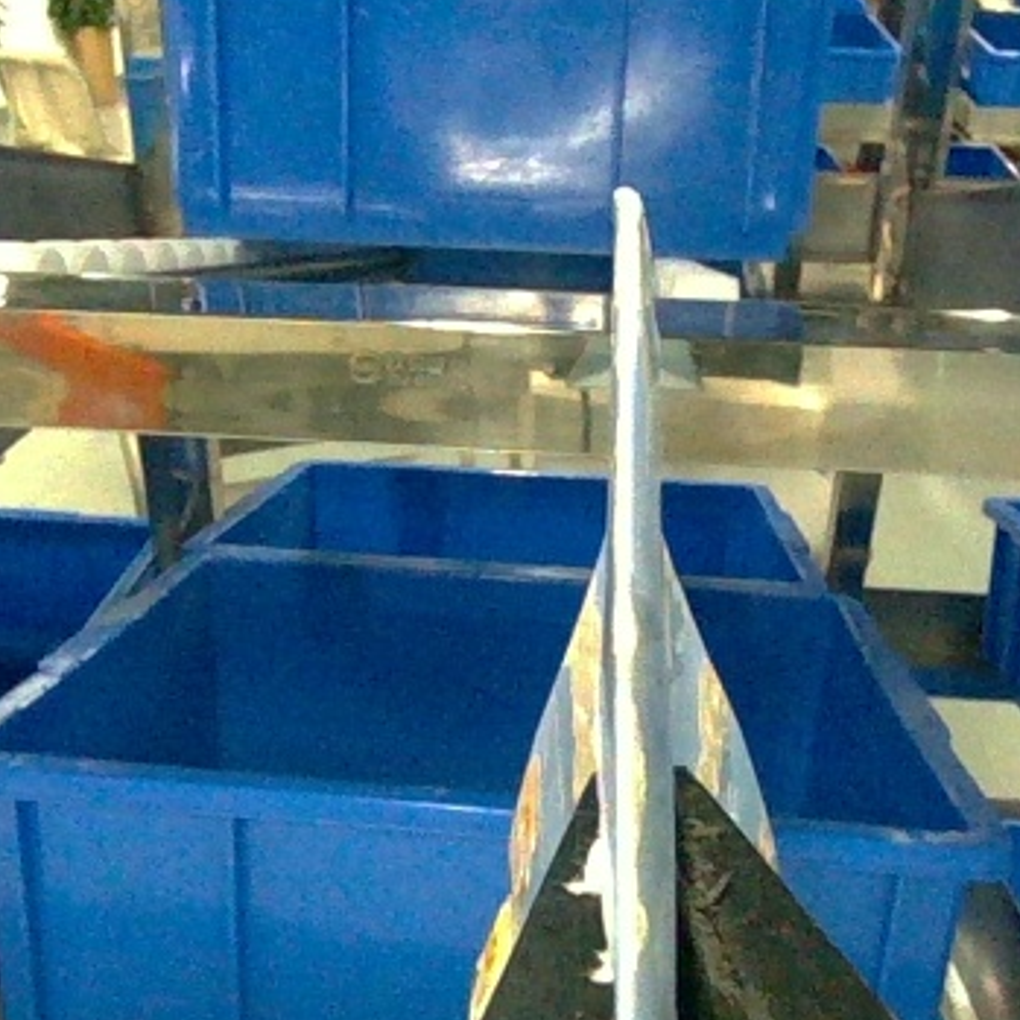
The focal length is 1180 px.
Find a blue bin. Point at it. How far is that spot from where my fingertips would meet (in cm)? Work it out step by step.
Where the fingertips would meet: at (640, 809), depth ≈ 10.0 cm
Blue bin: at (434, 59), depth ≈ 58.5 cm
Forward = object depth - fingertip depth = 58.5 - 10.0 = 48.5 cm
Right of the fingertips ≈ -6.1 cm
Down from the fingertips ≈ -26.5 cm
Total distance = sqrt(forward^2 + right^2 + down^2) = sqrt(48.5^2 + (-6.1)^2 + (-26.5)^2) = 55.6 cm
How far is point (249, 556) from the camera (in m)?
0.841
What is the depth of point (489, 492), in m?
1.158
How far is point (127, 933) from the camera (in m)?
0.529
